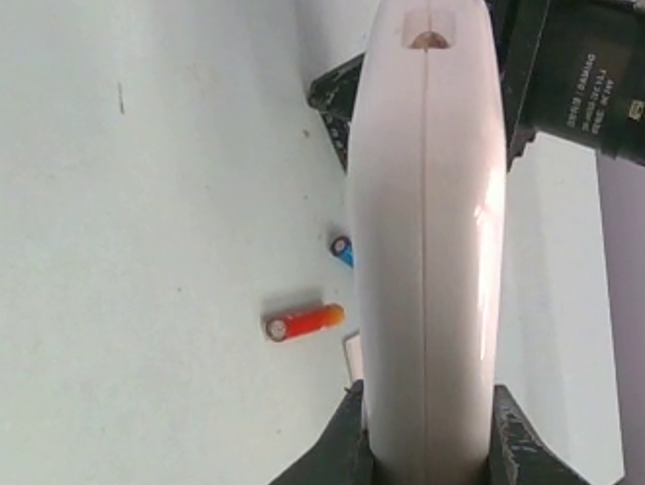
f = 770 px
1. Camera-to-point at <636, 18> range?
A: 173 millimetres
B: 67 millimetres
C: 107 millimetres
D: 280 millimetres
D
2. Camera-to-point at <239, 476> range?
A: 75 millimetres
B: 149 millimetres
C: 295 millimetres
C
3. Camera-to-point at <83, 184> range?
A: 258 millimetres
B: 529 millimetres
A
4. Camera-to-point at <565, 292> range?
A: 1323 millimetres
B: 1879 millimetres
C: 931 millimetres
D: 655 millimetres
D
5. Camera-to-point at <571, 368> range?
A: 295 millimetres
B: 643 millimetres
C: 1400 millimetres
B
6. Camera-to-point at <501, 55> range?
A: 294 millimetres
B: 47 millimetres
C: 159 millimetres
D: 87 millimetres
A
